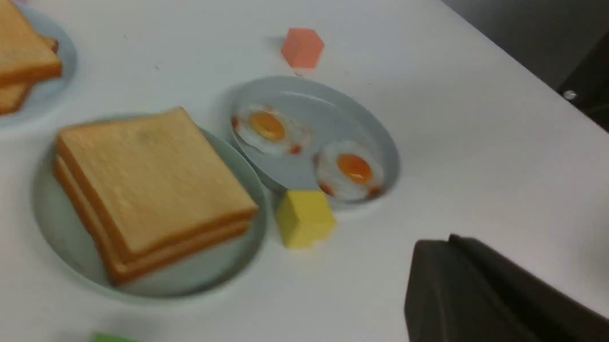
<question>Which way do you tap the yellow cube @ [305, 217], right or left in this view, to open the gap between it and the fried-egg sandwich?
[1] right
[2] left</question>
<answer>1</answer>
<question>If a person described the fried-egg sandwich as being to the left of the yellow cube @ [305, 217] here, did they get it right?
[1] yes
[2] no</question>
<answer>1</answer>
